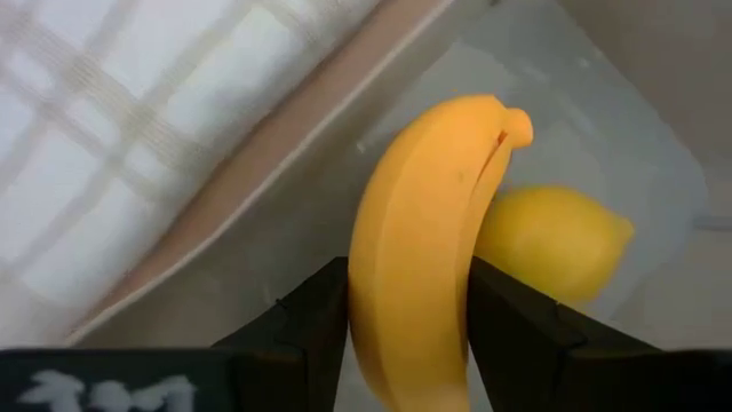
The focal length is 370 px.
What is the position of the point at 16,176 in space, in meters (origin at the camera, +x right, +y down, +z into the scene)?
(-0.099, -0.008, 0.103)

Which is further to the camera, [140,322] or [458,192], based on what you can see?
[140,322]

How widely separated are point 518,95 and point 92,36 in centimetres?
14.0

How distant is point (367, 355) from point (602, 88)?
0.136m

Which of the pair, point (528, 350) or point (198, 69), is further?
point (198, 69)

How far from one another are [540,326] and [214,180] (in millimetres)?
104

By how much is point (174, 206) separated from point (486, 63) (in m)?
0.119

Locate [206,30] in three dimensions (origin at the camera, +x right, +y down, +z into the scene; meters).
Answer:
(-0.047, -0.051, 0.107)

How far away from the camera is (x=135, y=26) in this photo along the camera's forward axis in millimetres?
104

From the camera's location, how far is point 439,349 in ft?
0.261

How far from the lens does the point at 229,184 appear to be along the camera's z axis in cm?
12.0

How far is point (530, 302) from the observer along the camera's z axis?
7.3 centimetres

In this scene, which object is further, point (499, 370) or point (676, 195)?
point (676, 195)

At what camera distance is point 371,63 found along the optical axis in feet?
0.387

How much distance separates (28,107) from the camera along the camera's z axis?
0.342 feet

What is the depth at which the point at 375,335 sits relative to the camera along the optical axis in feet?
0.256

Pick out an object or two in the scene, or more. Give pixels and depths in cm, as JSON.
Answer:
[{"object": "yellow banana", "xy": [423, 230], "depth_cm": 7.7}]

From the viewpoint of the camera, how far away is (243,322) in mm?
125
